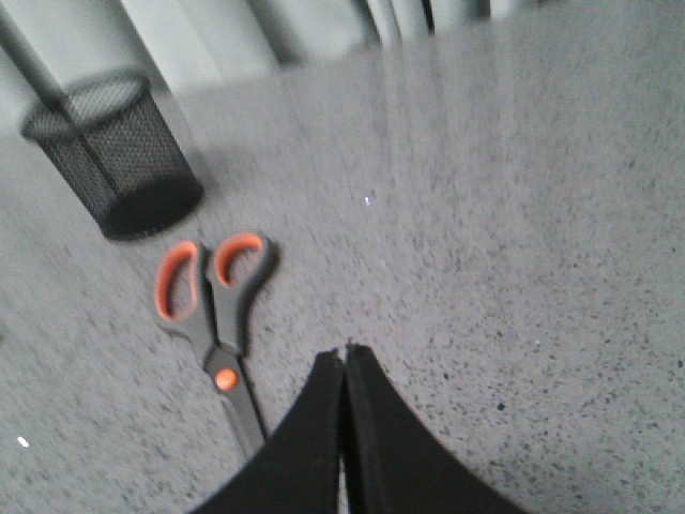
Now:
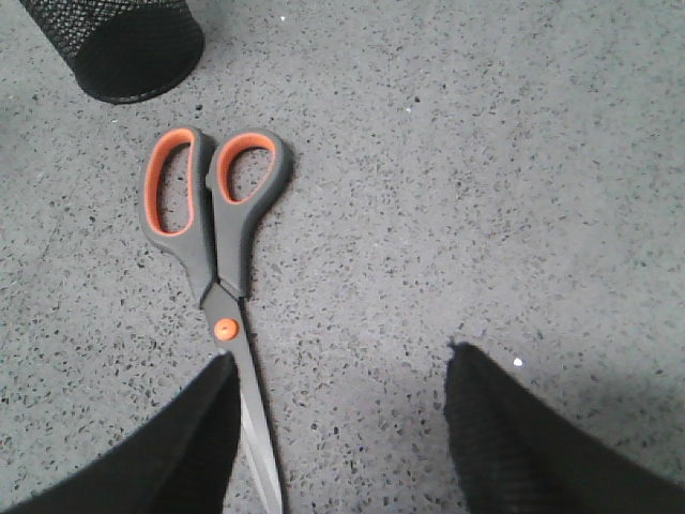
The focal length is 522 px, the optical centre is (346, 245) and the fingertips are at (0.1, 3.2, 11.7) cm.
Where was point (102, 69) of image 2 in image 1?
[121, 219]
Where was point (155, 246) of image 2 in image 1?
[165, 332]
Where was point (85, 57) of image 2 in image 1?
[108, 214]
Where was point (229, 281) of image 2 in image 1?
[227, 342]
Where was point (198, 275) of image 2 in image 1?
[201, 343]
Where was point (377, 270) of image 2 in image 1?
[354, 313]
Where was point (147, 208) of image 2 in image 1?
[157, 304]
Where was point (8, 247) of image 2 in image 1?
[37, 358]
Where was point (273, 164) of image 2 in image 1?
[260, 253]
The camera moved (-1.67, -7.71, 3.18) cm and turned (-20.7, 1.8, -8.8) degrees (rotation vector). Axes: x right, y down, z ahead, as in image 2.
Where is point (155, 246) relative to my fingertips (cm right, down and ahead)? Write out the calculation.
In image 1: (165, 332)
Lens distortion: small
With the camera's turn undone = (165, 332) rotated by (20.7, -1.8, 8.8) degrees = (147, 111)
Parallax in y = 111 − 246 = -135 px
Pixels from centre = 111 − 245 = -134 px
Depth = (focal length × move down − pixels from centre × move ahead) ÷ parallax = (522 × (-7.71) − (-134) × 3.18) ÷ (-135) = (-4024.62 − (-426.12)) ÷ (-135) = -3598.5 ÷ (-135) = 26.7 cm
Right of the camera = (x − centre x) × depth ÷ focal length = (155 − 346) × 26.7 ÷ 522 = -9.8 cm
Down from the camera = (y − centre y) × depth ÷ focal length = (246 − 245) × 26.7 ÷ 522 = 0.1 cm
Offset = (right, down, depth) − fingertips = (-9.8, 0.1, 26.7) − (0.1, 3.2, 11.7) = (-9.9, -3.1, 15.0) cm
Is that point where the fingertips would close? no
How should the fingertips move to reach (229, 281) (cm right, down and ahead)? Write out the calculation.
In image 1: (227, 342)
Lens distortion: small
With the camera's turn undone = (227, 342) rotated by (20.7, -1.8, 8.8) degrees = (210, 131)
Parallax in y = 131 − 281 = -150 px
Pixels from centre = 131 − 245 = -114 px
Depth = (focal length × move down − pixels from centre × move ahead) ÷ parallax = (522 × (-7.71) − (-114) × 3.18) ÷ (-150) = (-4024.62 − (-362.52)) ÷ (-150) = -3662.1 ÷ (-150) = 24.4 cm
Right of the camera = (x − centre x) × depth ÷ focal length = (229 − 346) × 24.4 ÷ 522 = -5.5 cm
Down from the camera = (y − centre y) × depth ÷ focal length = (281 − 245) × 24.4 ÷ 522 = 1.7 cm
Offset = (right, down, depth) − fingertips = (-5.5, 1.7, 24.4) − (0.1, 3.2, 11.7) = (-5.6, -1.5, 12.7) cm
Is that point where the fingertips would close? no
